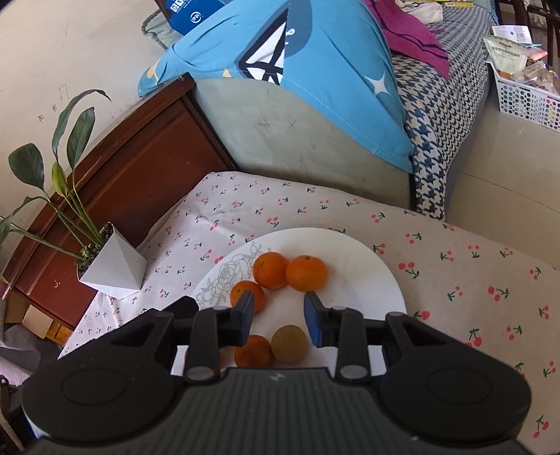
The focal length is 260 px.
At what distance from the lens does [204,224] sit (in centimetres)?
35.6

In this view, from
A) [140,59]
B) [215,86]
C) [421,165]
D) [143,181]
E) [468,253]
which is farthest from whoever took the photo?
[140,59]

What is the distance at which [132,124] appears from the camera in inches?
12.75

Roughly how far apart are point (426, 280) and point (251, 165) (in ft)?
1.18

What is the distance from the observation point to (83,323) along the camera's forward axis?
13.81 inches

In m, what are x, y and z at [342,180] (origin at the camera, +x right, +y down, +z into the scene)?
(0.083, -0.068, 0.312)

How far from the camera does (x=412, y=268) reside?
0.19 meters

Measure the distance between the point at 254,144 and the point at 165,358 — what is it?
371 millimetres

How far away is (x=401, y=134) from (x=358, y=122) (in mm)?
48

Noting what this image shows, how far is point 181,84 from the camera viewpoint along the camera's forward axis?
349mm

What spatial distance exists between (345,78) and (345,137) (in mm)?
67

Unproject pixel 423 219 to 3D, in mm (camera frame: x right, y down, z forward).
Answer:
(131, -14, 206)

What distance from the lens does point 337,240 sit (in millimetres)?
219

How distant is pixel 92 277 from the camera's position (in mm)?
283

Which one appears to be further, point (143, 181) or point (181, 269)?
point (143, 181)

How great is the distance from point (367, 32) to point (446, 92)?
0.28 m

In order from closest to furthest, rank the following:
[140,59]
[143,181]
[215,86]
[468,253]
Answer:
[468,253] → [215,86] → [143,181] → [140,59]

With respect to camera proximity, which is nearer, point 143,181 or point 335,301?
point 335,301

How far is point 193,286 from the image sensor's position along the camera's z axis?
11.32 inches

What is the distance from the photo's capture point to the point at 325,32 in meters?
0.17

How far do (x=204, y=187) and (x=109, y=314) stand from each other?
0.26m

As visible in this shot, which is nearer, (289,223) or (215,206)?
(289,223)

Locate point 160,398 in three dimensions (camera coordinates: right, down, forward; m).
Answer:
(-0.025, 0.035, 0.044)
